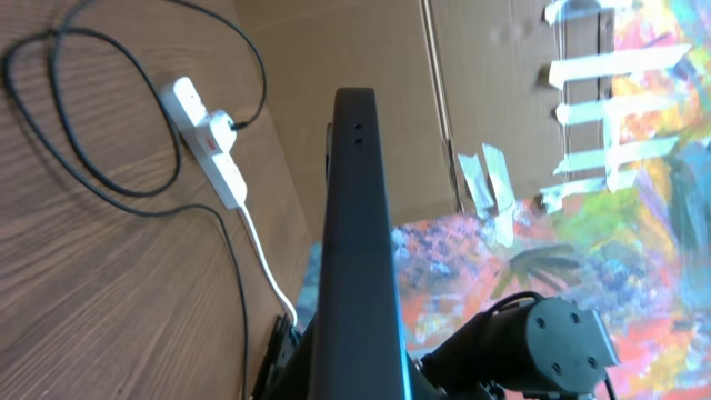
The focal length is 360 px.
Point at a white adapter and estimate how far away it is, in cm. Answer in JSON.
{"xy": [208, 133], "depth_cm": 48.8}
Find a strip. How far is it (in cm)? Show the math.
Pixel: (626, 61)
Edge pixels: (549, 76), (683, 54)
Size in pixels = sqrt((683 - 549)^2 + (76 - 54)^2) = 136 px
True size: about 32.2 cm
Depth = focal length * true size / size in pixels = 360 * 32.2 / 136 = 85.2 cm
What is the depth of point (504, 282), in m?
1.143
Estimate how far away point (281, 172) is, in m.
0.912
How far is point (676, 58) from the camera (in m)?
0.882
